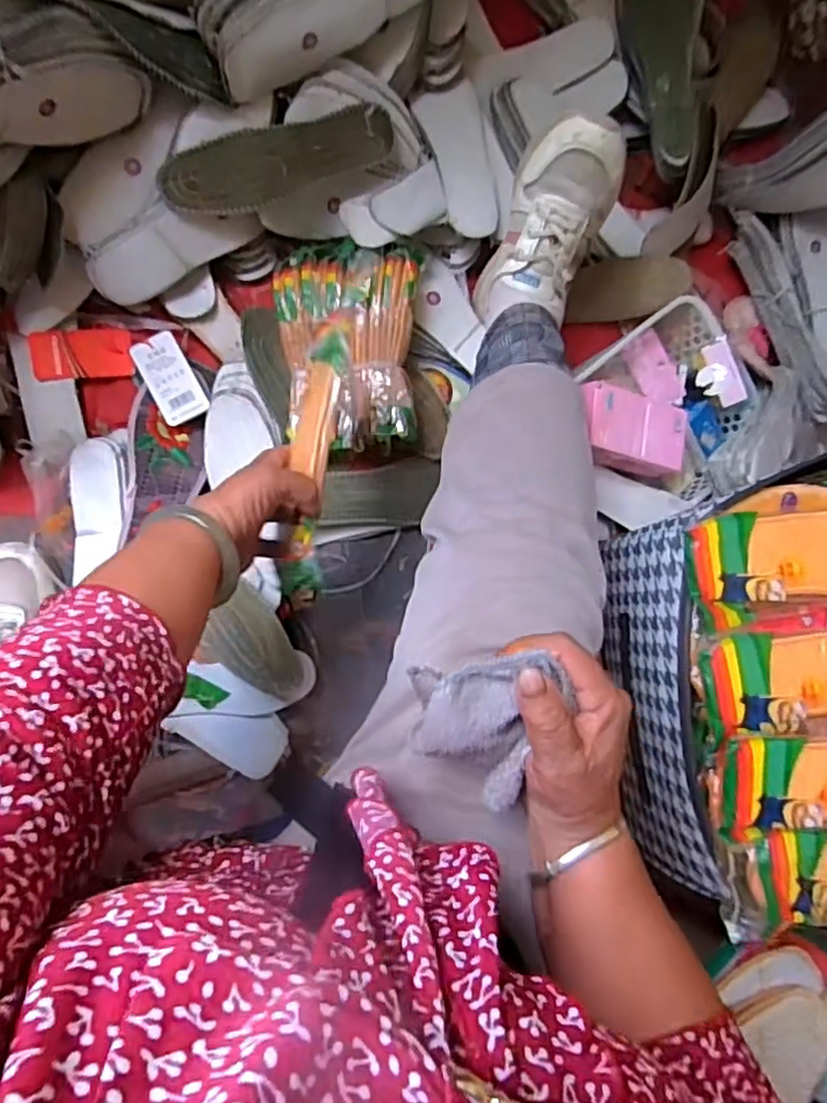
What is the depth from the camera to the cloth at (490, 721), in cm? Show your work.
Opposite edges: (416, 696), (573, 696)
Physical size across the line of sight ≈ 8.0 cm
Size in the image = 573 - 416 = 157 px
Focal length ≈ 700 px
Depth = focal length · physical size / size in the image = 700 · 8.0 / 157 = 35.7 cm
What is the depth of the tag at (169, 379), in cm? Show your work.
Opposite edges: (148, 338), (193, 419)
Physical size across the line of sight ≈ 9.2 cm
Size in the image = √((193 - 148)² + (419 - 338)²) = 93 px
Depth = focal length · physical size / size in the image = 700 · 9.2 / 93 = 69.2 cm
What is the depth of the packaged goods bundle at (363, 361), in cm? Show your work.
Opposite edges: (348, 241), (348, 451)
Physical size across the line of sight ≈ 20.3 cm
Size in the image = 451 - 241 = 210 px
Depth = focal length · physical size / size in the image = 700 · 20.3 / 210 = 67.7 cm
